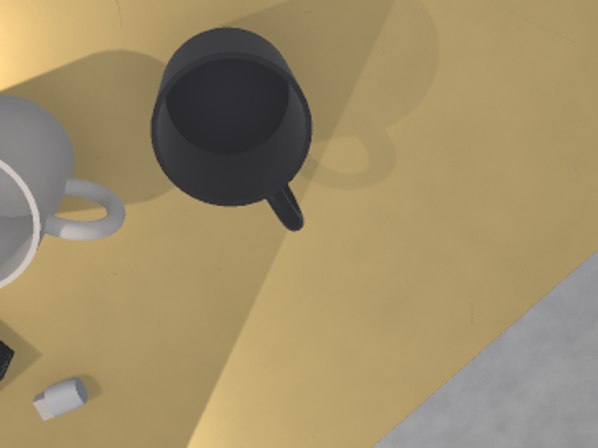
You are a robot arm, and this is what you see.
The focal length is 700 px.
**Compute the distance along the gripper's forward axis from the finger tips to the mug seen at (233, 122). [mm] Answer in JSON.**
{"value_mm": 295}

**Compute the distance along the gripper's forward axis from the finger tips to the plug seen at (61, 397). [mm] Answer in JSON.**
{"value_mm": 262}

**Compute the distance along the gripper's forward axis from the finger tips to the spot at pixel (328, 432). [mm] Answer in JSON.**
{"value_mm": 283}

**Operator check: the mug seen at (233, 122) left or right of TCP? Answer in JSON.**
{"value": "left"}

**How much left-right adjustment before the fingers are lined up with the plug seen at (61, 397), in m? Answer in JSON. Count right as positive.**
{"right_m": -0.127}

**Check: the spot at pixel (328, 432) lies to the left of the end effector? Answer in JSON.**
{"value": false}

